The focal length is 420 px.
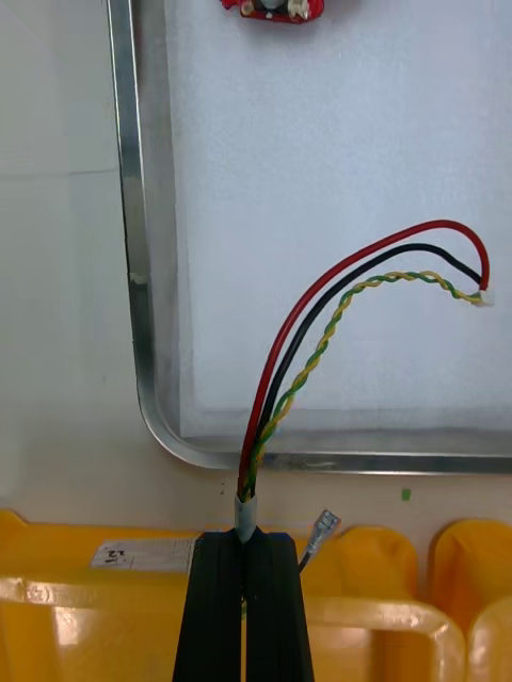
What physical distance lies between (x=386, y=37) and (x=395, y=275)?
0.374 feet

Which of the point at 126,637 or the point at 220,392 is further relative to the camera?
the point at 126,637

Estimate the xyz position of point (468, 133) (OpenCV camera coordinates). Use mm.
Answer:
(109, -102, 204)

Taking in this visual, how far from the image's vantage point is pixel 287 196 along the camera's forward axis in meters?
0.218

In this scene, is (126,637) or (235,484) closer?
(235,484)

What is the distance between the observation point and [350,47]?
0.202 meters

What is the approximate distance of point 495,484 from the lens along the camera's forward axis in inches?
9.46

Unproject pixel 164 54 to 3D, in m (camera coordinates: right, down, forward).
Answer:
(-0.042, -0.146, 0.212)

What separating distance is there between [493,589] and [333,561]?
0.077 metres

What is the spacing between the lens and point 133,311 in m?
0.212

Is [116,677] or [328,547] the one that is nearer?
[328,547]

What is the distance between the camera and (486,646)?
0.603ft

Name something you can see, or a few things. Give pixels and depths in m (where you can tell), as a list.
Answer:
- metal lug [322,530]
- tray [134,214]: 0.204 m

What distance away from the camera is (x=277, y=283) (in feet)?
0.747

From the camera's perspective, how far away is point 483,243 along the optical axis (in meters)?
0.213

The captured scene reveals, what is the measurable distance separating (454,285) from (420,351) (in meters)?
0.039

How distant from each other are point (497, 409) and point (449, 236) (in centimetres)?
9.9

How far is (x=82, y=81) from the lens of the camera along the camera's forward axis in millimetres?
226
